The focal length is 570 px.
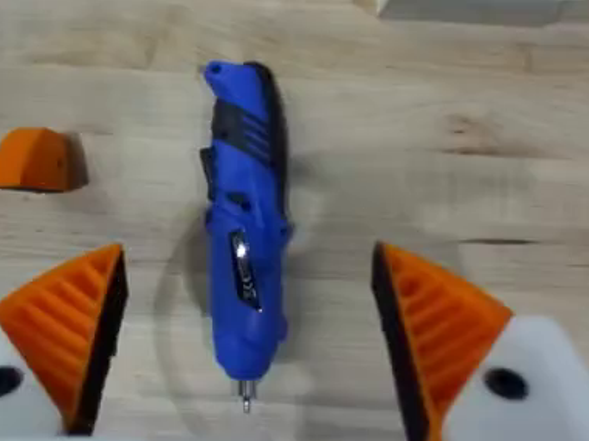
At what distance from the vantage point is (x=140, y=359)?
38.5cm

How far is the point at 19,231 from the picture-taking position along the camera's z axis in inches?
14.85

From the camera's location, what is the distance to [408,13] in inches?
15.19

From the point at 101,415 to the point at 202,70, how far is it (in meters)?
0.25

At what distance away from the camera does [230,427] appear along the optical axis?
392mm

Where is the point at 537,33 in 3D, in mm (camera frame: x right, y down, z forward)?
(162, -127, 403)

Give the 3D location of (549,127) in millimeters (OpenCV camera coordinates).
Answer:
(171, -63, 404)

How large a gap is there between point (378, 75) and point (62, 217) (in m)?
0.24

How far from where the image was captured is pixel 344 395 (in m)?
0.40

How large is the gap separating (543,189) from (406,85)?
0.12 meters

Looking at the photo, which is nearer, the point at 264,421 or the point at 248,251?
the point at 248,251

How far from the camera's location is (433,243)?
1.311 feet

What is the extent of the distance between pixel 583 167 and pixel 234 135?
0.783 feet

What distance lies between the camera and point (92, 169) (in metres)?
0.38

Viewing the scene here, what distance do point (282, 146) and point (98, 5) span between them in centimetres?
16.2

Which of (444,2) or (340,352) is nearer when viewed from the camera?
(444,2)

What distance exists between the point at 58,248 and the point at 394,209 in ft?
0.77

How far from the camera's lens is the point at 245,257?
1.134 feet

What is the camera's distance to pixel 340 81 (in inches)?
15.47

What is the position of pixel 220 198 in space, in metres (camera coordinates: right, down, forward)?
(-0.046, -0.014, 0.352)
